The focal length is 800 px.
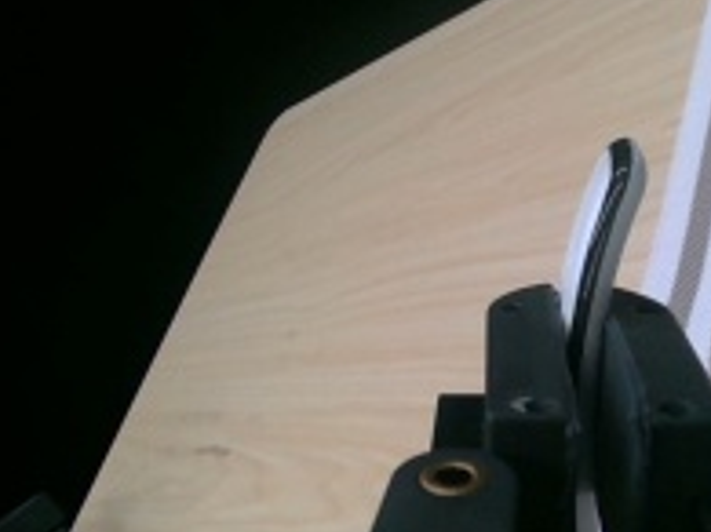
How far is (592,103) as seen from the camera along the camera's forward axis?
38.8cm

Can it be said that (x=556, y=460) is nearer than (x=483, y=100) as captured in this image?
Yes

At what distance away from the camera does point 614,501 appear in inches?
3.10

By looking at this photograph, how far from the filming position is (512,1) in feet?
1.713

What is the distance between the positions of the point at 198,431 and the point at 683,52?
39.0cm

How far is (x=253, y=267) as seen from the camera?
635 millimetres

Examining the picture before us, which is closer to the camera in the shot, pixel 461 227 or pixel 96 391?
pixel 461 227

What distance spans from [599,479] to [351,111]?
0.580 m

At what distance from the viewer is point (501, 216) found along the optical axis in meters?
0.400

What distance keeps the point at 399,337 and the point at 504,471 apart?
34.9 cm

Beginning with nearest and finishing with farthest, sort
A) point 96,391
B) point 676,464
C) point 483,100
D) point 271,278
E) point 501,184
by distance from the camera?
point 676,464 < point 501,184 < point 483,100 < point 271,278 < point 96,391

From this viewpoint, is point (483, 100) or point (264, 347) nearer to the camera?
point (483, 100)

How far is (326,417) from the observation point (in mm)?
435

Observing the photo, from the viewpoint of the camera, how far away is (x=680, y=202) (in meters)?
0.303

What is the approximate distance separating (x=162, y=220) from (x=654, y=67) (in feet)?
3.612

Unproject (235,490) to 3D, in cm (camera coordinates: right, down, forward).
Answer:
(-6.8, 13.0, 47.2)

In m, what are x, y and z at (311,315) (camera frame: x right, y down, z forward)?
(-0.026, 0.031, 0.513)

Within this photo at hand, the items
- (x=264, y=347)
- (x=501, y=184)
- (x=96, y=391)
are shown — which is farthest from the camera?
(x=96, y=391)

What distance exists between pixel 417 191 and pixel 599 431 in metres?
0.404

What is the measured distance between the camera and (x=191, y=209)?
139.7 cm

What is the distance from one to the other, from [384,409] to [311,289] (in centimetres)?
15.3

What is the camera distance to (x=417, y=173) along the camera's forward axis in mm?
499

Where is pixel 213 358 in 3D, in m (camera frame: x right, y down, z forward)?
(-0.101, 0.069, 0.604)
